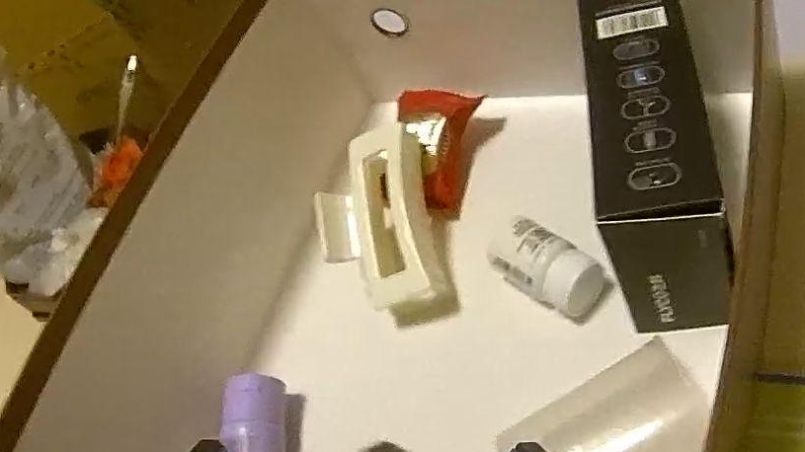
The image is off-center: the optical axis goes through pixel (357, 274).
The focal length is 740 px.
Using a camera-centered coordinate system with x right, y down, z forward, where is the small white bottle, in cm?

(6.7, -0.9, 30.0)

